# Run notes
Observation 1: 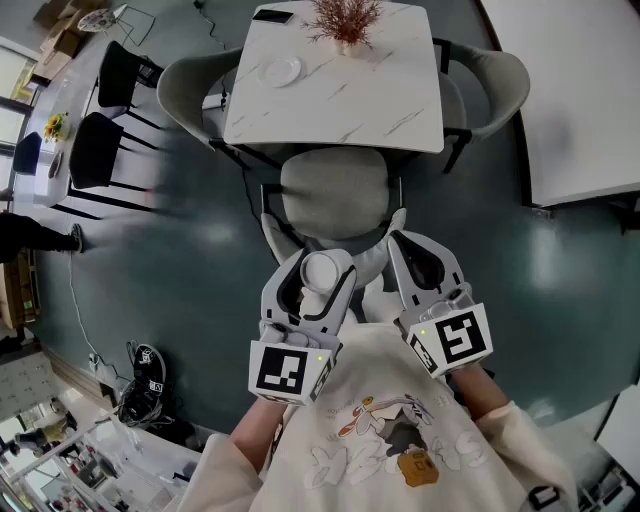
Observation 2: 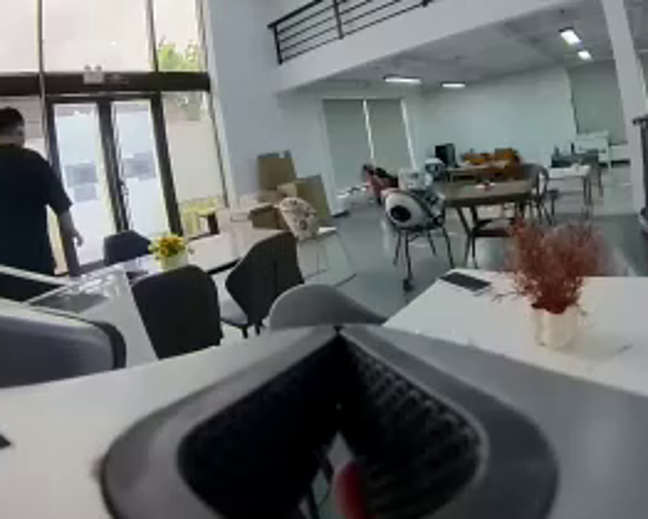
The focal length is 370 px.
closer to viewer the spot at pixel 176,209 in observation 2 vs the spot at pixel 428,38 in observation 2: The spot at pixel 428,38 in observation 2.
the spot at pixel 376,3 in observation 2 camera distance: 428 centimeters.
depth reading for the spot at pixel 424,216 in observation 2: 293 centimeters.
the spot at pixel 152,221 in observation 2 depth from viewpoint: 527 centimeters.
